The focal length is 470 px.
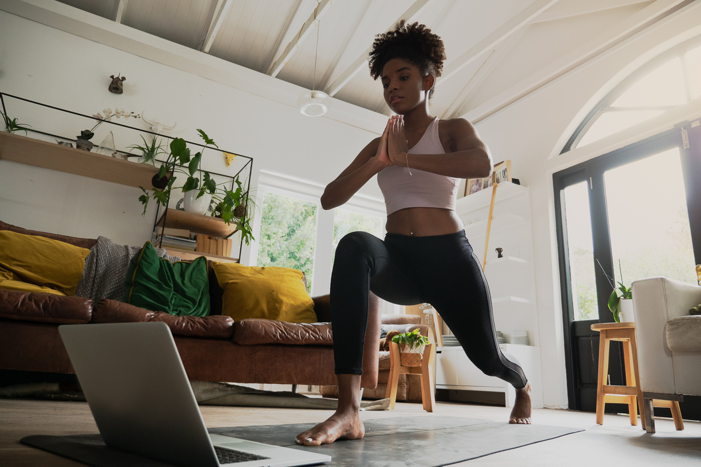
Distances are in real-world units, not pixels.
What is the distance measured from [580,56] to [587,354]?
2.52 m

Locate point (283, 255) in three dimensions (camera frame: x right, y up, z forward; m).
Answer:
(-0.70, -0.22, 4.87)

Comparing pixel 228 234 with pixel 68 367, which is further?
pixel 228 234

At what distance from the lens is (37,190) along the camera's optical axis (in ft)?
12.2

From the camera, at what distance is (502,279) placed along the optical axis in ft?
14.9

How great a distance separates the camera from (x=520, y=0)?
4.26 metres

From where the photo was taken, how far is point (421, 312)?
16.7ft

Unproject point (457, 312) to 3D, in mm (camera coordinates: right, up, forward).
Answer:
(319, -235, 1393)

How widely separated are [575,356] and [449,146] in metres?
2.99

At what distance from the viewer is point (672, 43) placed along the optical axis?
356 centimetres

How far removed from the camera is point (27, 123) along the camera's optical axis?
3.71 metres

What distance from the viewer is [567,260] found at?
401 cm

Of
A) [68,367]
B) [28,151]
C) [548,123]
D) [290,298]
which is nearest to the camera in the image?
[68,367]

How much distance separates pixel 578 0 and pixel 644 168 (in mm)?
1670

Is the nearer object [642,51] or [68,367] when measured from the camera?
[68,367]

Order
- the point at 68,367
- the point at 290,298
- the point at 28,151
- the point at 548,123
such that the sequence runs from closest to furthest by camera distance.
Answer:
the point at 68,367 < the point at 290,298 < the point at 28,151 < the point at 548,123

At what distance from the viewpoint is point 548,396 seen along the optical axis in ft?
12.6

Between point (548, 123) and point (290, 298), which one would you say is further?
point (548, 123)

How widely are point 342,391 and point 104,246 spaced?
7.30ft

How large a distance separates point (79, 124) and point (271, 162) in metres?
1.70

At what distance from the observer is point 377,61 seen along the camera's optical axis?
1747 mm

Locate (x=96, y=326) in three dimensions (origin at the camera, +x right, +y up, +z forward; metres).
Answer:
(-0.38, -0.14, 0.71)

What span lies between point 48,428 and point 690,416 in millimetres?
3436
